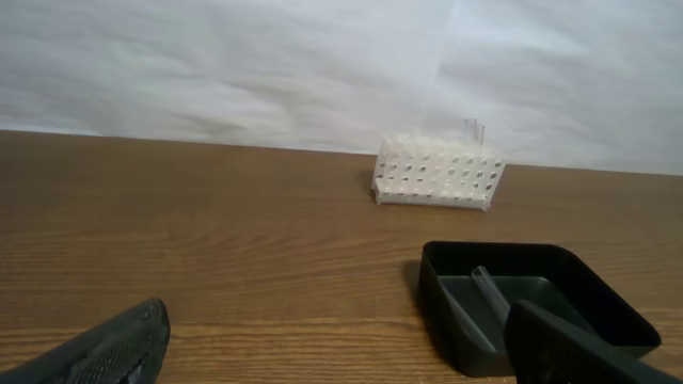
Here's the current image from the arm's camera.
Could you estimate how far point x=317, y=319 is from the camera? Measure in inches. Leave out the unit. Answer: 12.5
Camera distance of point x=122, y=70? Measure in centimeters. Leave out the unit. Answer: 54.0
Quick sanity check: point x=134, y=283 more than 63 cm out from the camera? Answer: No
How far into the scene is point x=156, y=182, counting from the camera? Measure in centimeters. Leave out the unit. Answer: 48.2
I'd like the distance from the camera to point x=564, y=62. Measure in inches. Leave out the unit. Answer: 24.6
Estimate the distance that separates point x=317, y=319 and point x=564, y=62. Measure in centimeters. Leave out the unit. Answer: 63.9
